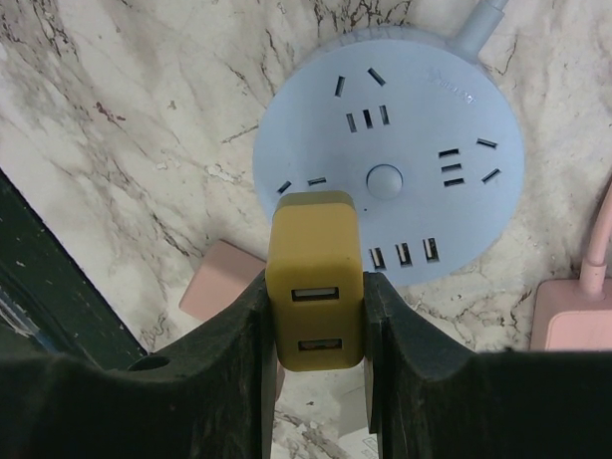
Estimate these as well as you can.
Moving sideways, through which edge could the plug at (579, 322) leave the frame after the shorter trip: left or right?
Right
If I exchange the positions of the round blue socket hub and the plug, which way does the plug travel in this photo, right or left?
Left
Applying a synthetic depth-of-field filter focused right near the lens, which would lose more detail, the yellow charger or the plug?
The plug
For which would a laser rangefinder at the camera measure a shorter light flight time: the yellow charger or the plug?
The yellow charger
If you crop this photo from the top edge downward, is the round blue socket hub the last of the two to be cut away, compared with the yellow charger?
No
